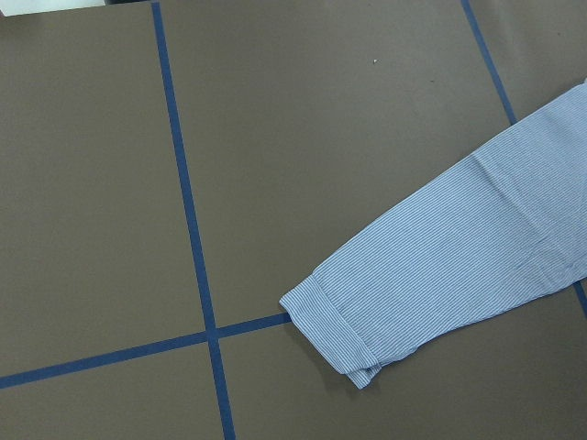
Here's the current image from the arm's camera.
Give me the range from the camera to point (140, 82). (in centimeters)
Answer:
Roughly 48.1 centimeters from the viewpoint.
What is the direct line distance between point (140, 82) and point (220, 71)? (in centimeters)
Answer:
Estimated: 9.1 centimeters.
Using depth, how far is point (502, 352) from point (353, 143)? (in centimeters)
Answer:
Around 27.4 centimeters, point to point.
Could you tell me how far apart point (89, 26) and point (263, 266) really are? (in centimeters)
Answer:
34.8 centimeters or so.
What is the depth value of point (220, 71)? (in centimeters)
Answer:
Roughly 49.8 centimeters from the viewpoint.
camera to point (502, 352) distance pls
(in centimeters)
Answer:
It's 44.2 centimeters away.
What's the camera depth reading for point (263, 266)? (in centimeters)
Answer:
Looks like 43.8 centimeters.
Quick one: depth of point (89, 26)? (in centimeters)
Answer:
Depth: 49.4 centimeters.
